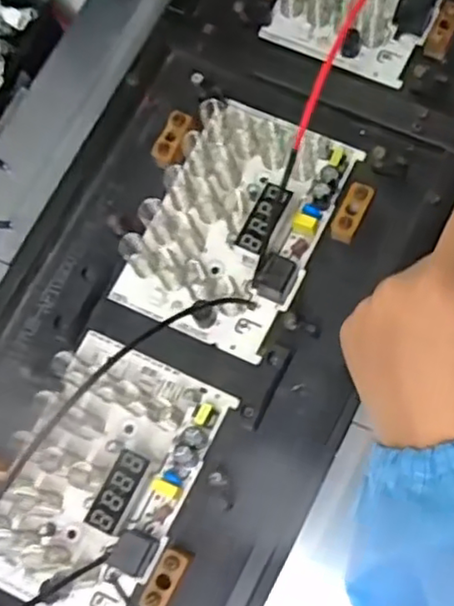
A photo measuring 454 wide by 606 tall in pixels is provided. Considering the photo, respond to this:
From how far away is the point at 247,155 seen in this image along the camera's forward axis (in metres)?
0.379

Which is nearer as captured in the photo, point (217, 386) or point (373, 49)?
point (217, 386)

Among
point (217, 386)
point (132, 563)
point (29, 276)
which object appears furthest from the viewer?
point (29, 276)

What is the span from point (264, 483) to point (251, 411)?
0.124 ft

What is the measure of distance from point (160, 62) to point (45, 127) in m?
0.076

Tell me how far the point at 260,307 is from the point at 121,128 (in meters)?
0.137

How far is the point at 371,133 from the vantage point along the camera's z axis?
1.213 ft

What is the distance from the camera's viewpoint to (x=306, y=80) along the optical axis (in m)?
0.381

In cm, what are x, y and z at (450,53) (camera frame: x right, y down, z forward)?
(13.1, -13.8, 38.2)

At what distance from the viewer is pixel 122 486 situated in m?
0.297

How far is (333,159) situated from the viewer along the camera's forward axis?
1.181ft

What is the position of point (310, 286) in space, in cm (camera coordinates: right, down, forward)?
(4.6, -0.6, 34.4)

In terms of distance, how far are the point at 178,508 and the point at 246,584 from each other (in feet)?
0.169

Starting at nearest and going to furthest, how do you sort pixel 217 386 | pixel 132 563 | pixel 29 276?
pixel 132 563 < pixel 217 386 < pixel 29 276

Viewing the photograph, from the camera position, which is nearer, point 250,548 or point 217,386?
point 250,548

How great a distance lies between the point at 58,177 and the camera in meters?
0.387

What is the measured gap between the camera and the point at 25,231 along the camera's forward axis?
0.371 metres

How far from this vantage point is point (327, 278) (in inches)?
13.51

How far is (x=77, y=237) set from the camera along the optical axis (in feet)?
1.212

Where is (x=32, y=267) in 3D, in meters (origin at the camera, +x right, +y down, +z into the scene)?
(-0.104, -0.014, 0.368)

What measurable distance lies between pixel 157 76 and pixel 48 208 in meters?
0.101
